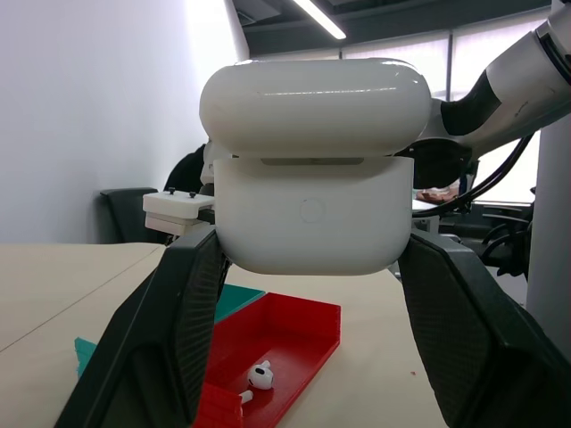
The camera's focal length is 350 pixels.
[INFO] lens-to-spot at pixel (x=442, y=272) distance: 0.074 m
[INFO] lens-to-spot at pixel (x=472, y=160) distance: 0.327 m
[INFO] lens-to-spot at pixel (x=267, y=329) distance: 0.356 m
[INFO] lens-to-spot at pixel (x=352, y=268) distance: 0.088 m
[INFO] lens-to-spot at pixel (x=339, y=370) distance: 0.296 m
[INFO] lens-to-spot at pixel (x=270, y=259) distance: 0.089 m
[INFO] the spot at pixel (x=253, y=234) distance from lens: 0.088 m
